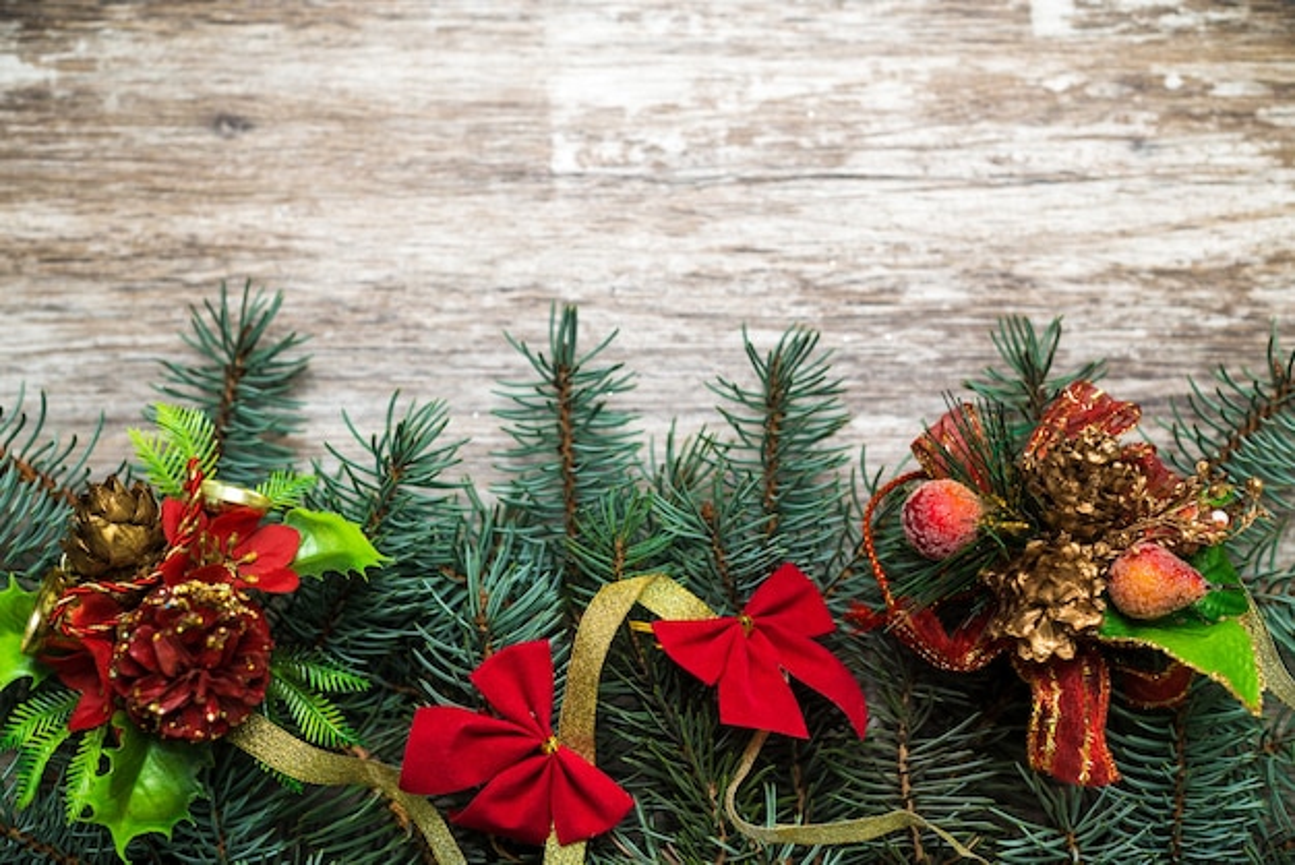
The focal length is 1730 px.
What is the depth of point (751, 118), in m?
0.604
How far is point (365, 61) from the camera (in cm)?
60.4
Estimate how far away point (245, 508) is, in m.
0.516
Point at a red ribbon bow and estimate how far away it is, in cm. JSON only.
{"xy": [512, 758], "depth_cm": 51.0}
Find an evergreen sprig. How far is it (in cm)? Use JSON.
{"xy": [565, 431], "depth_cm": 55.5}
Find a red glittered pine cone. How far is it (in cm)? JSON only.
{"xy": [191, 661], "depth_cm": 49.6}
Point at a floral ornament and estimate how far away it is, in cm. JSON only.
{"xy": [1074, 568], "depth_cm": 50.3}
